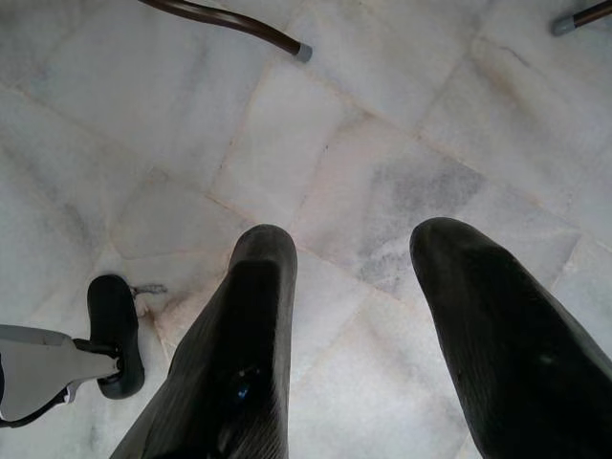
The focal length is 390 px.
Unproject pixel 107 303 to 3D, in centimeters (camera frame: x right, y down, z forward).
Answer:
(-31.2, 12.6, 60.0)

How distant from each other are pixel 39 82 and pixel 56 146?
11.7 centimetres

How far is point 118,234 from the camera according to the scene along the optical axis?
0.643 metres

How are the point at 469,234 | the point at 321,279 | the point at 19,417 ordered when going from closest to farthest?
the point at 469,234 → the point at 19,417 → the point at 321,279

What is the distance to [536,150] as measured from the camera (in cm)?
65.1

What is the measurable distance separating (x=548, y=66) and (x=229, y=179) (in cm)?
57.9

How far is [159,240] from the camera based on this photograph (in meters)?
0.642

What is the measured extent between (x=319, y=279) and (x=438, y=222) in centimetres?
55.0

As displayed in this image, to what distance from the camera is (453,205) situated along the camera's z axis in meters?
0.646

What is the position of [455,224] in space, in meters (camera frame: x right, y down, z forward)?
(0.037, 0.000, 0.096)

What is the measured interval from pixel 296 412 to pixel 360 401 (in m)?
0.105

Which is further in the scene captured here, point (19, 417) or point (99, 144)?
point (99, 144)

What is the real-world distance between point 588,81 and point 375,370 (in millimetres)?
608

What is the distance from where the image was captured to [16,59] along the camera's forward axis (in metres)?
0.665

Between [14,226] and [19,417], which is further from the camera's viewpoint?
[14,226]

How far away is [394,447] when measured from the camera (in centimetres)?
62.6

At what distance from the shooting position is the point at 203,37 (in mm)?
664

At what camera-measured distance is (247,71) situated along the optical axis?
0.661 meters

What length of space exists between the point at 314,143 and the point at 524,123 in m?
0.360

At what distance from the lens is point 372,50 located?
0.662m

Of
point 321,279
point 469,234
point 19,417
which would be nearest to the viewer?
point 469,234

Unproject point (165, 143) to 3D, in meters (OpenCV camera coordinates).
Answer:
(-0.240, -0.135, 0.654)

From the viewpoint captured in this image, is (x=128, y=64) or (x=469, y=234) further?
(x=128, y=64)
